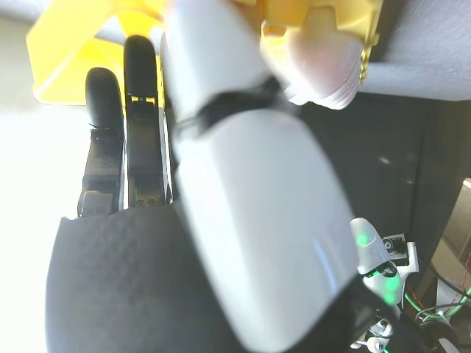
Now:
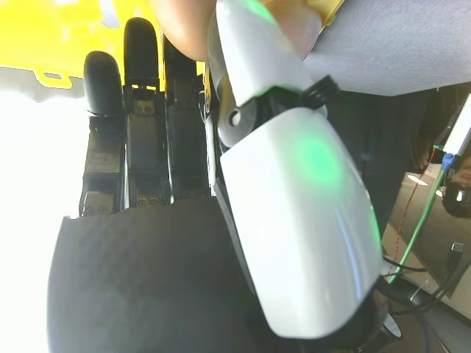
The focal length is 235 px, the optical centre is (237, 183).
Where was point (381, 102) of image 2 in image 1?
[439, 104]
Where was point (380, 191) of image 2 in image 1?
[434, 201]
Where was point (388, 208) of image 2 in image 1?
[444, 219]
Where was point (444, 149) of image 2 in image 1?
out of view
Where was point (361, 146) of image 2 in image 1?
[414, 153]
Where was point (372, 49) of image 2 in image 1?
[455, 62]
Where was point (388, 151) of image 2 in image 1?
[446, 157]
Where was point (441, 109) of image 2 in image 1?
out of view
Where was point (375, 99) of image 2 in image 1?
[432, 102]
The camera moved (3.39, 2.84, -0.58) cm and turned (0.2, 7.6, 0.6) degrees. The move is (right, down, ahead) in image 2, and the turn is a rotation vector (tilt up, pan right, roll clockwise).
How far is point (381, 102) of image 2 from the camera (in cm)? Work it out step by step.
Same point in image 1: (439, 104)
Lens distortion: too large to triangulate
Depth ~ 75.3 cm
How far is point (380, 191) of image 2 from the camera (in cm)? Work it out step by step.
Same point in image 1: (434, 201)
Lens distortion: too large to triangulate
Depth ~ 86.7 cm
